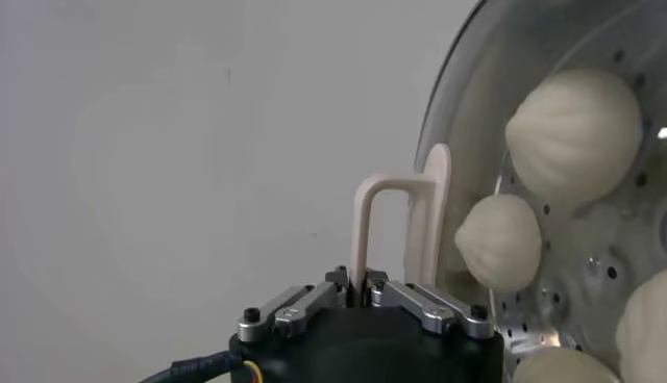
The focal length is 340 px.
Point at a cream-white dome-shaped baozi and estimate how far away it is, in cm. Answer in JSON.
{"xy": [575, 120], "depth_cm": 18.3}
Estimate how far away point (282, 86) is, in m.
0.487
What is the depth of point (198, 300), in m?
0.544
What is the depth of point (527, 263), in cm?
24.8
